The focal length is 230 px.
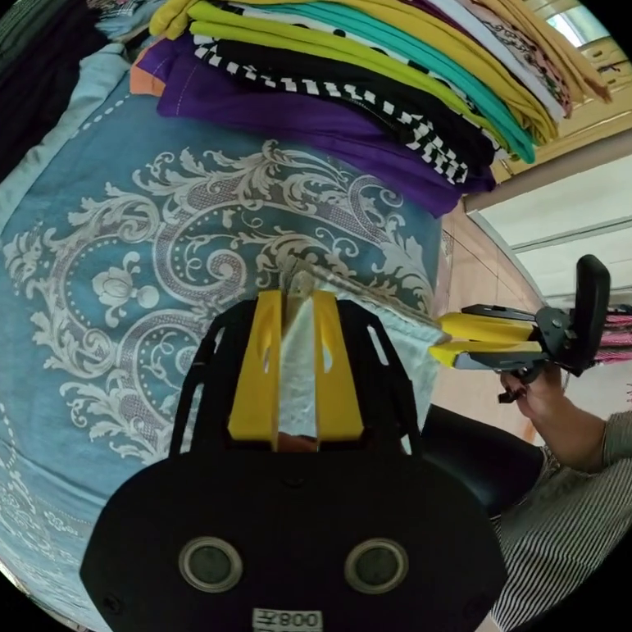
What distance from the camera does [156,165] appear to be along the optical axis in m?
0.150

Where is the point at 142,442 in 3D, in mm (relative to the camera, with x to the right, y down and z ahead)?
(-151, 117, 152)

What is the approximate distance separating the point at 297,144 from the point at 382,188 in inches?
4.34

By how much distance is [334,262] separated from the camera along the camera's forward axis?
0.720 feet

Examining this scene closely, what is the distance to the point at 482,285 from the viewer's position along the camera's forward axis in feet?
4.469

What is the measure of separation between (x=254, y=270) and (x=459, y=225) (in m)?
1.534

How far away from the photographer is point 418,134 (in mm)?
173

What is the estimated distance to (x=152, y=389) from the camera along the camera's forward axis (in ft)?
0.517

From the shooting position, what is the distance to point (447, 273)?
1164 mm

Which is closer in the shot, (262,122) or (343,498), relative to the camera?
(343,498)

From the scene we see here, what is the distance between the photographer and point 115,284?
0.144m

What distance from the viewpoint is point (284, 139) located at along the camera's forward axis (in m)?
0.197

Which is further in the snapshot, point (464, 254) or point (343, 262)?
point (464, 254)

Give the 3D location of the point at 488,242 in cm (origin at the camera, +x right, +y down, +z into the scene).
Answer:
(134.0, -53.4, 144.0)

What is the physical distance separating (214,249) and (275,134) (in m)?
0.134

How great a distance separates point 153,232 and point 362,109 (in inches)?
8.90

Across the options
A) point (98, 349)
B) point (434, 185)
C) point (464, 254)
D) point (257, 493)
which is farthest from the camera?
point (464, 254)

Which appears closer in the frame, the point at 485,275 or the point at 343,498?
the point at 343,498

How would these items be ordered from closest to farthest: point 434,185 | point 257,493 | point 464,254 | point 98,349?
point 257,493
point 98,349
point 434,185
point 464,254

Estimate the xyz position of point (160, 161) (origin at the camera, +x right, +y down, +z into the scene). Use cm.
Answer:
(-14.1, -14.3, 15.1)

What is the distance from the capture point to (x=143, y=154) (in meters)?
0.143

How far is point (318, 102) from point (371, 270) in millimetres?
177

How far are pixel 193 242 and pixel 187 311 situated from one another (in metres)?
0.059
